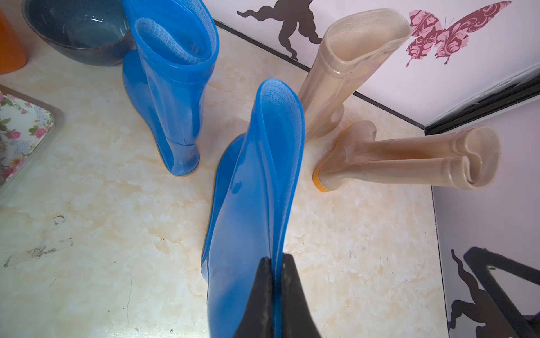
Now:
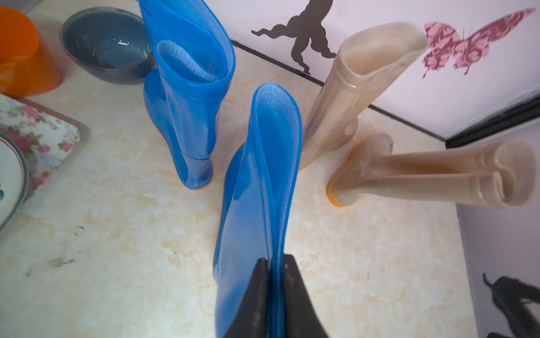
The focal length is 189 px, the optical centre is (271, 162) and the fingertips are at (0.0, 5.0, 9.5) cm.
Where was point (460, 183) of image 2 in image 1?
[433, 167]
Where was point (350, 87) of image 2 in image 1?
[335, 73]
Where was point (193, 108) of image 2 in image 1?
[176, 92]
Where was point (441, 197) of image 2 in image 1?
[417, 180]
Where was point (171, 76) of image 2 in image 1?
[152, 57]
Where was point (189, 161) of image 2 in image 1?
[174, 147]
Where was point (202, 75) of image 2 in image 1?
[185, 57]
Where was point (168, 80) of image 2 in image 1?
[148, 62]
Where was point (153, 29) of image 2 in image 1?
[130, 5]
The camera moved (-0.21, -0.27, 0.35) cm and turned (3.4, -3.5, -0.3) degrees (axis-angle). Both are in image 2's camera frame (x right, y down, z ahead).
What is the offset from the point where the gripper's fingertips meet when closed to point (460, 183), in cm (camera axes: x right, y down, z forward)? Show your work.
Same point in image 1: (433, 167)
Lens distortion: small
With the camera's turn undone = (433, 167) rotated by (-3.4, 3.5, 0.3) degrees = (455, 180)
Shift in x = 455 - 460 = -5 px, too small to triangulate
Estimated depth ≈ 20.6 cm
Right of the camera = (x - centre x) × depth / focal length = (460 - 271) × 20.6 / 189 = 20.6 cm
Down from the camera = (y - centre y) × depth / focal length = (183 - 162) × 20.6 / 189 = 2.3 cm
Offset = (right, down, depth) - fingertips = (20.6, 2.3, 20.6) - (0.0, 5.0, 9.5) = (20.6, -2.7, 11.1) cm
Between the fingers? no
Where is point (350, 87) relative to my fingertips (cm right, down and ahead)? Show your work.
Same point in image 1: (335, 73)
Lens distortion: small
With the camera's turn undone = (335, 73) rotated by (-3.4, 3.5, 0.3) degrees = (347, 85)
Shift in x = 347 - 350 = -3 px, too small to triangulate
Estimated depth ≈ 18.8 cm
Right of the camera ≈ 7.8 cm
Down from the camera ≈ -6.9 cm
Offset = (right, down, depth) - fingertips = (7.8, -6.9, 18.8) - (0.0, 5.0, 9.5) = (7.8, -11.9, 9.3) cm
Between the fingers? no
